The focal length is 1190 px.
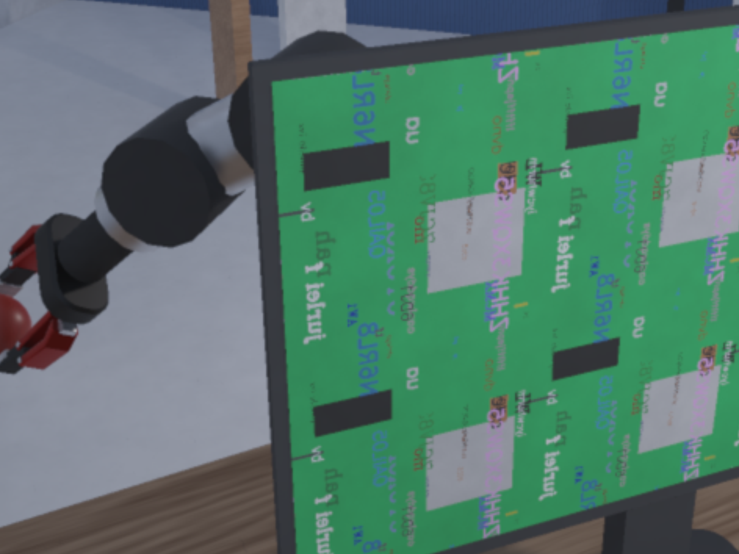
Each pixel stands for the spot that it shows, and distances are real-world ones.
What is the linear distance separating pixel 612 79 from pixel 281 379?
23.5 centimetres

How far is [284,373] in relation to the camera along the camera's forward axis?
0.626 m

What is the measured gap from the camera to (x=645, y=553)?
2.648 ft

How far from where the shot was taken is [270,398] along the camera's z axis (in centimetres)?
63.4

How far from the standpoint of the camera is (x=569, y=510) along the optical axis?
74.8 centimetres

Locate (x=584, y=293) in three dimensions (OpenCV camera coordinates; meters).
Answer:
(0.123, 0.009, 0.675)

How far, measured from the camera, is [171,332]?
2521mm

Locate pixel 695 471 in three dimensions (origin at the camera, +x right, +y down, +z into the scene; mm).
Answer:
(214, 128, 775)

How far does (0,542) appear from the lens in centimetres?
95.8

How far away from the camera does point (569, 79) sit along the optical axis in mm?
609

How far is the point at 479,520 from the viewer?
2.371ft

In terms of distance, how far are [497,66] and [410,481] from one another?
0.247 m

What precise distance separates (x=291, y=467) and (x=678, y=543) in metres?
0.311

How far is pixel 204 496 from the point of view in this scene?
100.1 cm

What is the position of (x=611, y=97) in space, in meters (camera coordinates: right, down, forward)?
(0.128, -0.095, 0.624)
